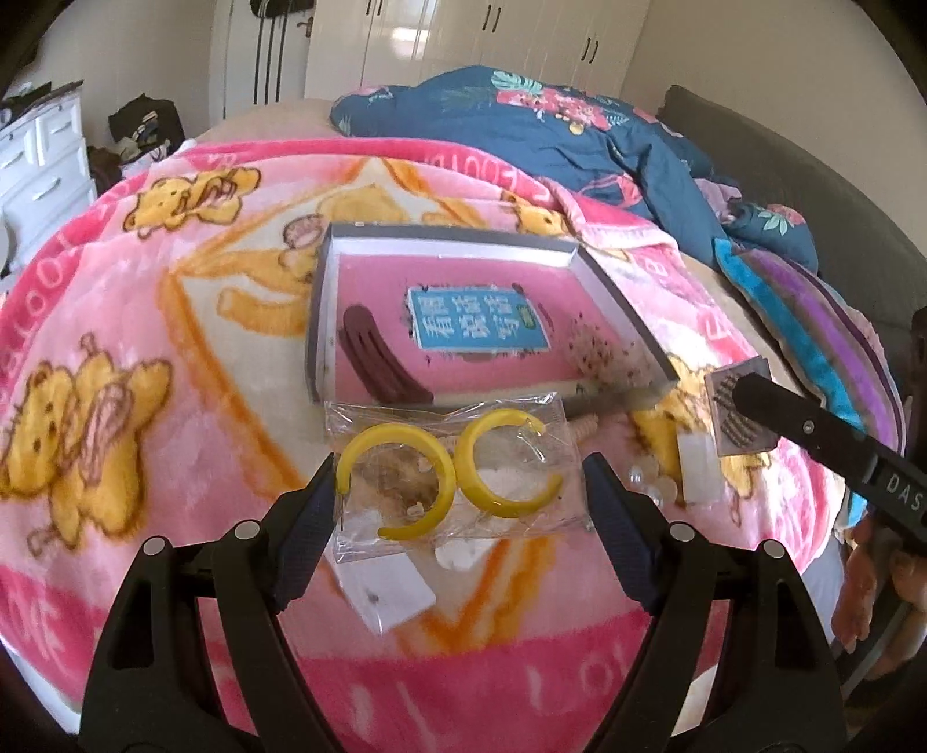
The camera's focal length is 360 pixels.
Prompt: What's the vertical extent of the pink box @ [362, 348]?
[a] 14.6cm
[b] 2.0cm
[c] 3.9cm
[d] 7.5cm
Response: c

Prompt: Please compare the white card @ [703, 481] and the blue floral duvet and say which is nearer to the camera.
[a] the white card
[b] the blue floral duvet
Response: a

